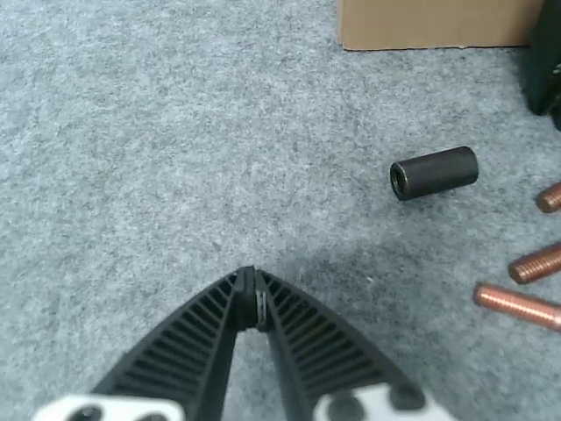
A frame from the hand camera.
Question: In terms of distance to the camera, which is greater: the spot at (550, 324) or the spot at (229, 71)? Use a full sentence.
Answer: Given the spot at (550, 324) and the spot at (229, 71), the farther one from the lens is the spot at (229, 71).

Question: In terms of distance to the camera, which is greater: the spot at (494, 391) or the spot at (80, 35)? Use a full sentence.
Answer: Given the spot at (494, 391) and the spot at (80, 35), the farther one from the lens is the spot at (80, 35).

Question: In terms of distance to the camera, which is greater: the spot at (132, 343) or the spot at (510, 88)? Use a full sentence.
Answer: Given the spot at (132, 343) and the spot at (510, 88), the farther one from the lens is the spot at (510, 88).

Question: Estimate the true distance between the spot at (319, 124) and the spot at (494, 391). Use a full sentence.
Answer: The spot at (494, 391) lies at a distance from the spot at (319, 124) of about 5.6 inches.

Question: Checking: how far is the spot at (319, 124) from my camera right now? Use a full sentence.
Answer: Seen from the camera, the spot at (319, 124) lies at a depth of 8.2 inches.

